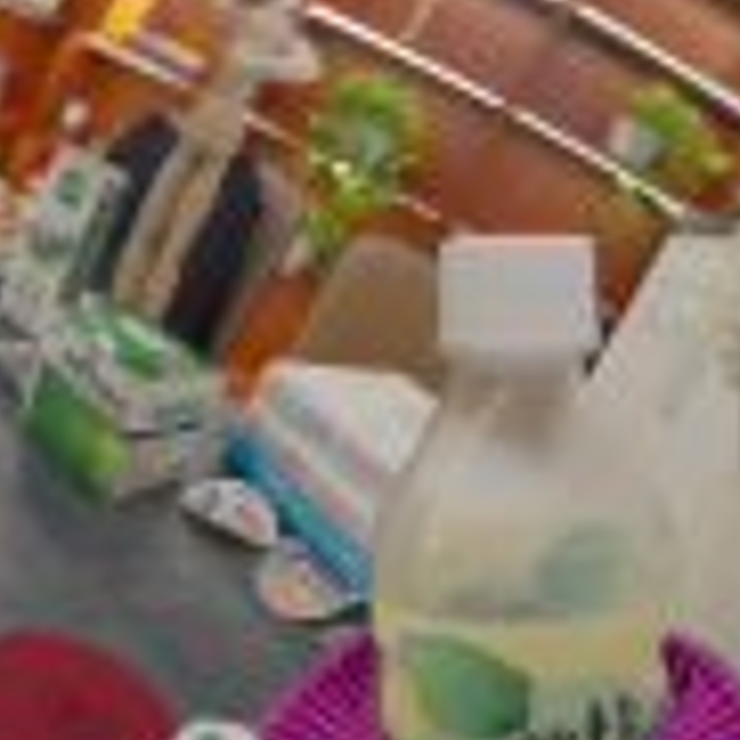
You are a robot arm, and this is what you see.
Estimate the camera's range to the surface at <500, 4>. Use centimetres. 224.3 cm
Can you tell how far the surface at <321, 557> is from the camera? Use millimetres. 417 mm
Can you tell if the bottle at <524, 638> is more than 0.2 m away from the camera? nope
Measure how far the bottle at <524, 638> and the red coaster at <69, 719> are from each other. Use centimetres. 20.7 cm
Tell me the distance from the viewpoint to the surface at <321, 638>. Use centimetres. 35.4 cm
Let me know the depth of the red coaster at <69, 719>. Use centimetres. 22.3 cm
